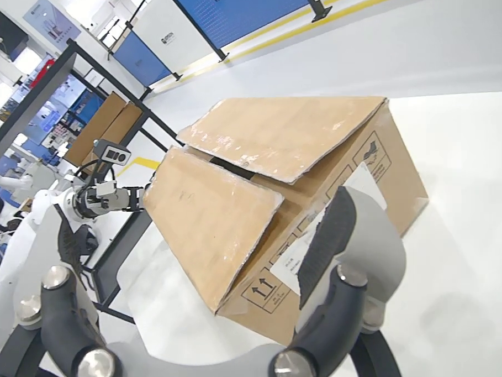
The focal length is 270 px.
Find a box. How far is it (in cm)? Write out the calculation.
Location: (259, 167)
Edges: (190, 279), (380, 97)
Apparent span = sqrt((380 - 190)^2 + (279 - 97)^2) = 263 px
Physical span ≈ 24.7 cm
Depth = focal length * physical span / apparent span = 270 * 24.7 / 263 = 25.4 cm
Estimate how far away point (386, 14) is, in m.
1.610
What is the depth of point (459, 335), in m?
0.224
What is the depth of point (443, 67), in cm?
111.9
